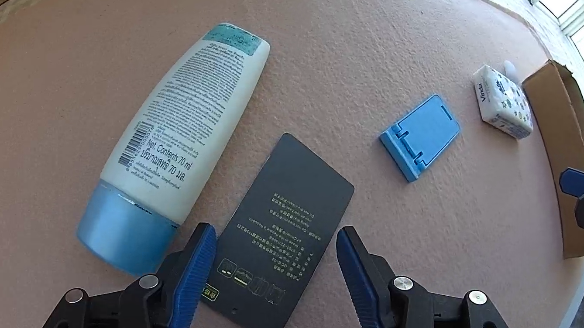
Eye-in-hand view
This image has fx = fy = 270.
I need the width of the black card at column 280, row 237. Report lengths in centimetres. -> 5.0 cm
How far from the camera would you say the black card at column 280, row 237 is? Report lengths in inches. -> 5.1 in
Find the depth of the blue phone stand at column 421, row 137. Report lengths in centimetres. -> 16.1 cm
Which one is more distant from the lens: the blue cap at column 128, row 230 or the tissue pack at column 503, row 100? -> the tissue pack
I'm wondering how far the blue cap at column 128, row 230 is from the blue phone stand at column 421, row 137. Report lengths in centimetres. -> 17.6 cm
